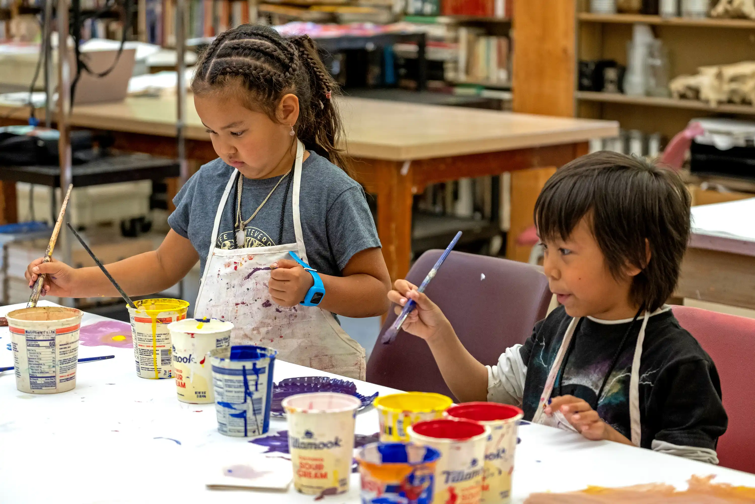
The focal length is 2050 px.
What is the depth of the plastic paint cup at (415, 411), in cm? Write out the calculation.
Edges: (377, 409), (452, 402)
True size across the view ≈ 9.8 cm
Size in pixels = sqrt((452 - 377)^2 + (409 - 402)^2) = 75 px
Distance = focal length * true size / size in pixels = 2050 * 9.8 / 75 = 267.9 cm
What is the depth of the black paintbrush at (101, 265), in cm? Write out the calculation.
Edges: (67, 222), (134, 308)
True size across the view ≈ 16.7 cm
Size in pixels = sqrt((134 - 67)^2 + (308 - 222)^2) = 109 px
Distance = focal length * true size / size in pixels = 2050 * 16.7 / 109 = 314.1 cm
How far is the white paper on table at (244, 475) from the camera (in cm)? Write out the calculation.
Edges: (209, 471), (293, 475)
True size across the view ≈ 11.0 cm
Size in pixels = sqrt((293 - 209)^2 + (475 - 471)^2) = 84 px
Distance = focal length * true size / size in pixels = 2050 * 11.0 / 84 = 268.5 cm
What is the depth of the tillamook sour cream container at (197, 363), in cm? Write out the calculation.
Edges: (200, 319), (200, 403)
True size across the view ≈ 12.1 cm
Size in pixels = 403 - 319 = 84 px
Distance = focal length * true size / size in pixels = 2050 * 12.1 / 84 = 295.3 cm
